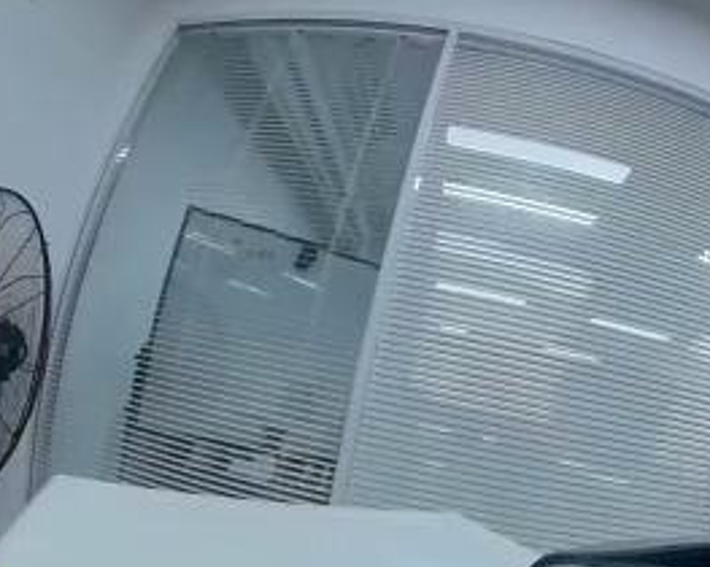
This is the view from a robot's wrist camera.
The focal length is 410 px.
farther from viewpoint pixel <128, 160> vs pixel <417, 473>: pixel <128, 160>
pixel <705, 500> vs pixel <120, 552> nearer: pixel <120, 552>
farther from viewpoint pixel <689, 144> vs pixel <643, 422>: pixel <689, 144>
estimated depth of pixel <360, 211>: 118.9 cm
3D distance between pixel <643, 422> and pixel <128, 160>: 184.9 cm
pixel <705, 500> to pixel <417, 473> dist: 81.7 cm
